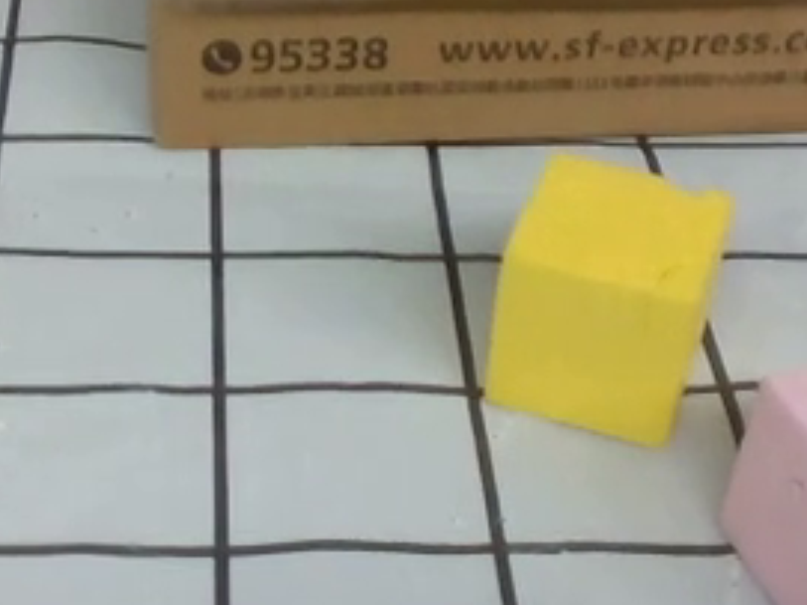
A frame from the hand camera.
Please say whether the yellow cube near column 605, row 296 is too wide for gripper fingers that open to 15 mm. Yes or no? Yes
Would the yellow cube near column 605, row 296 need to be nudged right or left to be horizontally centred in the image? left
